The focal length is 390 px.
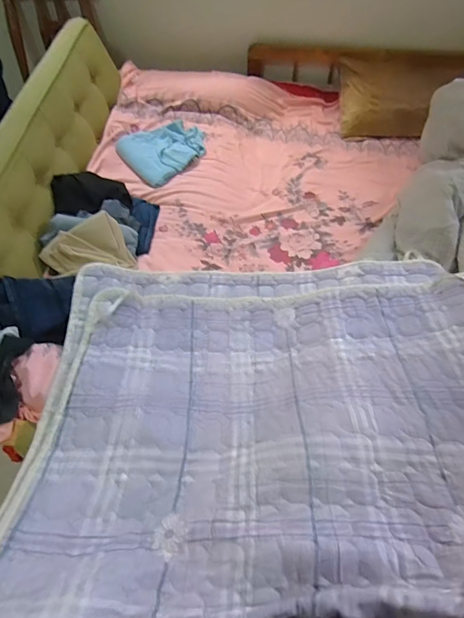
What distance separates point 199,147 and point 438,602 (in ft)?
4.791

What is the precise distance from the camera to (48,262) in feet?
3.856

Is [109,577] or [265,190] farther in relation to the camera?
[265,190]

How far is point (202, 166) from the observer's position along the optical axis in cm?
146.5

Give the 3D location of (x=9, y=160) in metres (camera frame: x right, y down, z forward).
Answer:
(-0.651, -0.435, 1.141)

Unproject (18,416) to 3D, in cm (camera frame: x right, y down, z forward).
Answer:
(-50.9, 25.7, 92.8)

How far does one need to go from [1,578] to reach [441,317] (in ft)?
3.534

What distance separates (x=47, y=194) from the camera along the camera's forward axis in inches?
50.04

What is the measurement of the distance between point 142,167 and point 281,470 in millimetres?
1153

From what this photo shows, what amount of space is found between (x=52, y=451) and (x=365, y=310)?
857 millimetres

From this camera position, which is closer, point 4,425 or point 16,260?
point 4,425

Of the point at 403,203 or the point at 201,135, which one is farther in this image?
the point at 201,135

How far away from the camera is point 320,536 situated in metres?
0.735

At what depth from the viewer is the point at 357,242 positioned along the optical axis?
1.321 metres

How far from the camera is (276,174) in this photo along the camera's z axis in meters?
1.475

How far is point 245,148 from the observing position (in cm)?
153.5

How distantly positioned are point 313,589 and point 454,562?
0.255 meters

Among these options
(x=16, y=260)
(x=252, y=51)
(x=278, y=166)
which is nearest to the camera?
(x=16, y=260)

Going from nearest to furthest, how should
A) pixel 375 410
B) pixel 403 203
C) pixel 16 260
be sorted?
1. pixel 375 410
2. pixel 16 260
3. pixel 403 203

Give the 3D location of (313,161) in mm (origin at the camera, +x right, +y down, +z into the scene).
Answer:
(315, -573, 1514)

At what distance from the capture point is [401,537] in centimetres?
74.0

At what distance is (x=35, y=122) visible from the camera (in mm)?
1236

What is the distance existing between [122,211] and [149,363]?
1.820ft
